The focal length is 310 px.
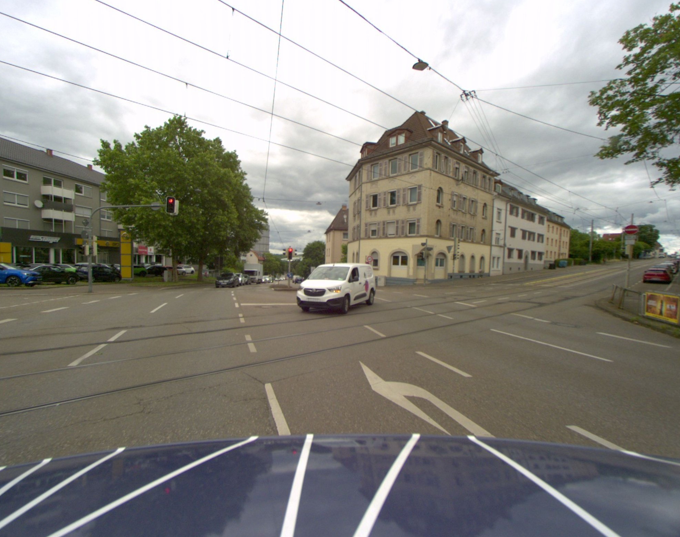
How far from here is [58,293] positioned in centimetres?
1717

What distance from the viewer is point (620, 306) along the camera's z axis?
15.6 meters

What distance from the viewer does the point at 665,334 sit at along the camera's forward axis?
10.6 metres

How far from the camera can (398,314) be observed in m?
12.0

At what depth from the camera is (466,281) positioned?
33.6 metres

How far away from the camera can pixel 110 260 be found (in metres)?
40.0

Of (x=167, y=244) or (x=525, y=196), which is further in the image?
(x=525, y=196)

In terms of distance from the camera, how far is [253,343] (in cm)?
706

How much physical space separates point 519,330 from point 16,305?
1959cm

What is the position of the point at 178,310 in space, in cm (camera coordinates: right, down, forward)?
(-636, 163, 1166)

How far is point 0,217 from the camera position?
99.5ft

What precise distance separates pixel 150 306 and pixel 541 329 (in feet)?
46.9

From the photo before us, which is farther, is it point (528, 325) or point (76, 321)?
point (528, 325)

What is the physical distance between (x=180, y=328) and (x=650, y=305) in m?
16.0

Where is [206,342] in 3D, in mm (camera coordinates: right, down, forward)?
(-3143, 1718, 7007)

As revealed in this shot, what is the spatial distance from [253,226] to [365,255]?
1912cm

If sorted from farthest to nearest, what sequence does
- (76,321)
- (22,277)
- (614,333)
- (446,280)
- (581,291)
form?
(446,280), (581,291), (22,277), (614,333), (76,321)

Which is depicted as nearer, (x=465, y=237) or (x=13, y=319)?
(x=13, y=319)

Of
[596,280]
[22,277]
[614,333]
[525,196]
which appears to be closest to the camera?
[614,333]

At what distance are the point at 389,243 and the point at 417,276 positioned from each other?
458 centimetres

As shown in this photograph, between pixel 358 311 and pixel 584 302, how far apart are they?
13597mm

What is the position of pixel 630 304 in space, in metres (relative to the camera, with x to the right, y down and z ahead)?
(14.57, 1.87, 17.38)

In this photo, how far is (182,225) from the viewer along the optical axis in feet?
95.4
